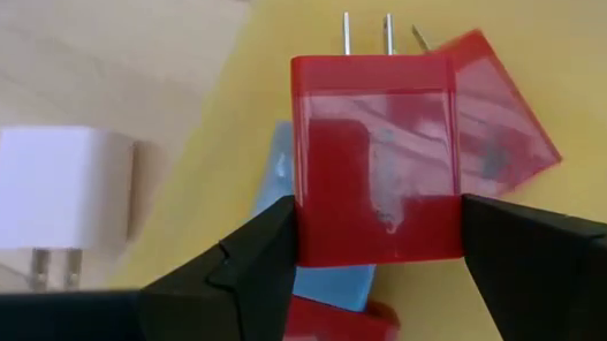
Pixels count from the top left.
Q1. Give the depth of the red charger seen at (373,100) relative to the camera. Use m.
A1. 0.098m.

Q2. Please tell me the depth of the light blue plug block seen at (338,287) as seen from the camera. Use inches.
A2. Estimated at 4.6in.

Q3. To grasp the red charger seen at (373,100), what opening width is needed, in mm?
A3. About 42mm across.

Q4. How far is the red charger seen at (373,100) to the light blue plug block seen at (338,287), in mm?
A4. Just about 60mm.

